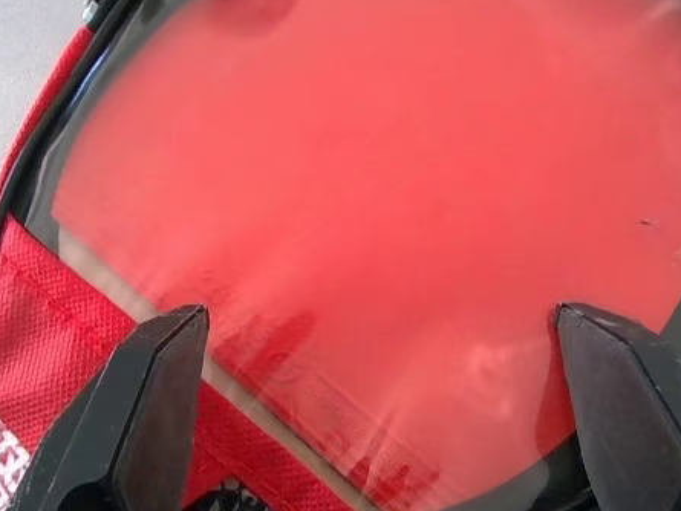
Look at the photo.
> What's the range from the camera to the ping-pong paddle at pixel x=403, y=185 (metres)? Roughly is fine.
Approximately 0.14 metres.
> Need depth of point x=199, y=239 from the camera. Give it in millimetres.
Approximately 143 millimetres.
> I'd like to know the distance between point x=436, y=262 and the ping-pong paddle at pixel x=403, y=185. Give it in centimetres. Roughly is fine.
Approximately 2 centimetres.
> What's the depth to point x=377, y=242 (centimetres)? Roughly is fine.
Approximately 14 centimetres.
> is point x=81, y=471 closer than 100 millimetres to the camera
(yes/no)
Yes.
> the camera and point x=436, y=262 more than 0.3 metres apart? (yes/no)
No.
